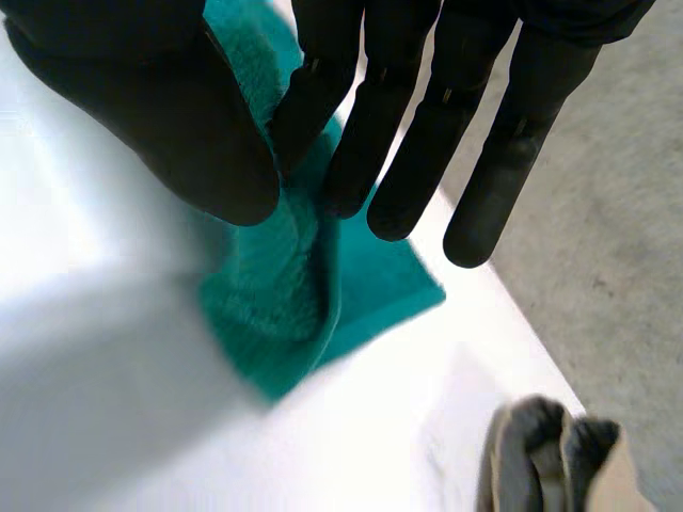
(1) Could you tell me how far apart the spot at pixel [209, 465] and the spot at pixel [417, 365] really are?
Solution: about 0.192 meters
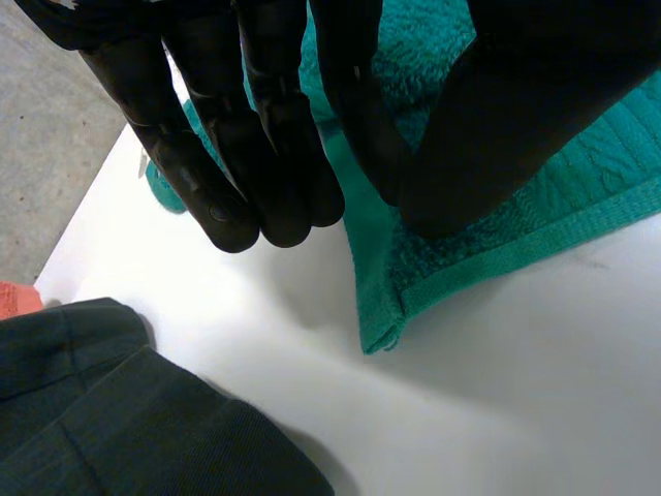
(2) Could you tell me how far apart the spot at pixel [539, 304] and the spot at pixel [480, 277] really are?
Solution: about 0.015 meters
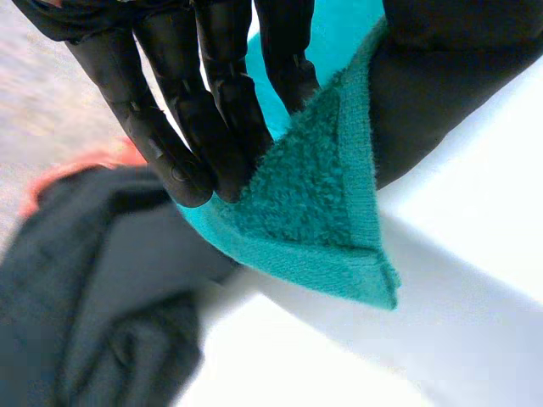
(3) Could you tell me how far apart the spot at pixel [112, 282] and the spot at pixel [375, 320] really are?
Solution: about 0.162 meters
